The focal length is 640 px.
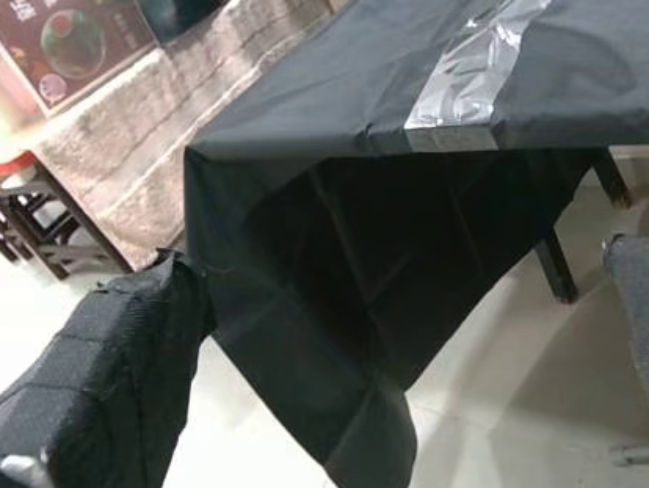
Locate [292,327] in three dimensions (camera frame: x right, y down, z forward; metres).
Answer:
(-0.030, 0.081, 0.638)

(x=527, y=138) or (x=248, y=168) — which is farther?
(x=248, y=168)

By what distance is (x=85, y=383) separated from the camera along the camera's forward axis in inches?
2.75

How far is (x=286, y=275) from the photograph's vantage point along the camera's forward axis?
2.038 ft

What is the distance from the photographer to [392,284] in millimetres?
786

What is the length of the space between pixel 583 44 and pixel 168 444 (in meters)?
0.344

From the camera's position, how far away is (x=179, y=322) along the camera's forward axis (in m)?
0.094

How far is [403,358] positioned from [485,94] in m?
0.522

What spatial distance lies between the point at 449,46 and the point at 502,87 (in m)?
0.099

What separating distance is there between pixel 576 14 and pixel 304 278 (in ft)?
1.161

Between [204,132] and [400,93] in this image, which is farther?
[204,132]

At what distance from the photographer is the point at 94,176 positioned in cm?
87.9

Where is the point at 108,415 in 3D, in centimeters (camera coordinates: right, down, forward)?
(-2.3, 1.8, 7.2)

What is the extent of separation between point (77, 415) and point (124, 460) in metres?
0.012

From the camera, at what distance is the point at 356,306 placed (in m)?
0.724

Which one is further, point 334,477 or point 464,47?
point 334,477

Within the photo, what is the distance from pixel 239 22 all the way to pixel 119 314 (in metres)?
1.002

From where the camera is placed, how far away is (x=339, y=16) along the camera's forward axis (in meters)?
0.631

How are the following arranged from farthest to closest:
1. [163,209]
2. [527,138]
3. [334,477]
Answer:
[163,209], [334,477], [527,138]

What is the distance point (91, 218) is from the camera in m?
0.886

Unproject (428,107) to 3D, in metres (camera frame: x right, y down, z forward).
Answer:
(0.063, -0.082, 0.381)

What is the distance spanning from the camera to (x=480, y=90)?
368 mm

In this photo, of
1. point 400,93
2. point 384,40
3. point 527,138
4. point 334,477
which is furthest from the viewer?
point 334,477
